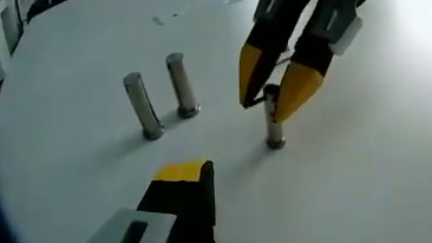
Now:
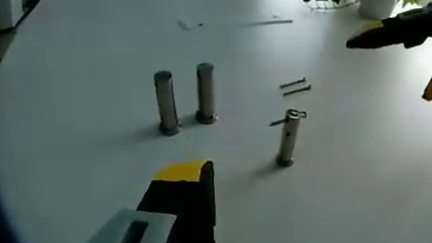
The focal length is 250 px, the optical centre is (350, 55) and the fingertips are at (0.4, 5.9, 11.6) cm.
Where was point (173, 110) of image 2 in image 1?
[151, 112]
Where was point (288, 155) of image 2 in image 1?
[278, 135]
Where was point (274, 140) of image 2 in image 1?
[261, 122]
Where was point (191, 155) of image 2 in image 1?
[182, 155]
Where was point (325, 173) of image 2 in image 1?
[321, 148]
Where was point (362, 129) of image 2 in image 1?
[355, 91]
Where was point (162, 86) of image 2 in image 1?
[133, 90]
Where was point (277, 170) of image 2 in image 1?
[270, 153]
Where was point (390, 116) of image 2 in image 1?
[382, 74]
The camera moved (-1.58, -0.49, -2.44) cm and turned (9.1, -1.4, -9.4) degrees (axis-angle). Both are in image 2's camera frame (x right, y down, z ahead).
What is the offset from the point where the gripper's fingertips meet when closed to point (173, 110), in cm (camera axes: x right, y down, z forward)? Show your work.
In image 1: (151, 112)
Lens distortion: too large to triangulate
Estimated depth ≈ 19.6 cm
Right of the camera ≈ -17.3 cm
Down from the camera ≈ 5.4 cm
Offset = (right, down, depth) - fingertips = (-17.3, 5.4, 19.6) - (0.4, 5.9, 11.6) = (-17.7, -0.5, 8.0) cm
Would the fingertips close on that exact spot? no
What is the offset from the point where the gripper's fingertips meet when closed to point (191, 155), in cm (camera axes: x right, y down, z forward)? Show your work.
In image 1: (182, 155)
Lens distortion: too large to triangulate
Estimated depth ≈ 18.8 cm
Right of the camera ≈ -15.0 cm
Down from the camera ≈ 9.5 cm
Offset = (right, down, depth) - fingertips = (-15.0, 9.5, 18.8) - (0.4, 5.9, 11.6) = (-15.4, 3.6, 7.2) cm
Would the fingertips close on that exact spot? no
